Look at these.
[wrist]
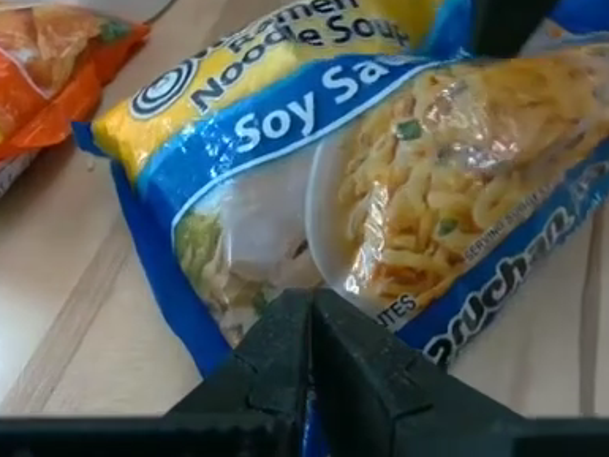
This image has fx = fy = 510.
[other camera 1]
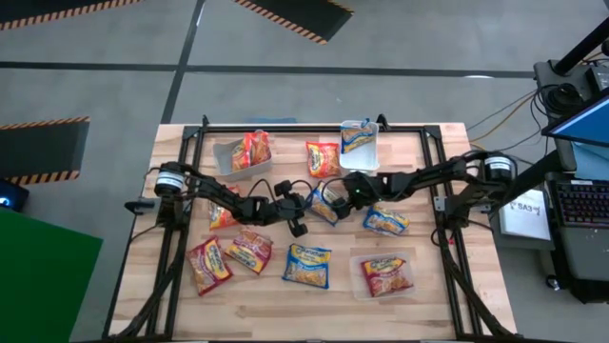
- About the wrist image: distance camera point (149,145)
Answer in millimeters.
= 124
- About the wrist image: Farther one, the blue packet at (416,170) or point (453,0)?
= point (453,0)
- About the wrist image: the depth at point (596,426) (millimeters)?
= 37
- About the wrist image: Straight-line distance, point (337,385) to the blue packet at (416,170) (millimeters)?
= 45
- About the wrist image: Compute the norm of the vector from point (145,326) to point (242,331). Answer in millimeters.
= 39
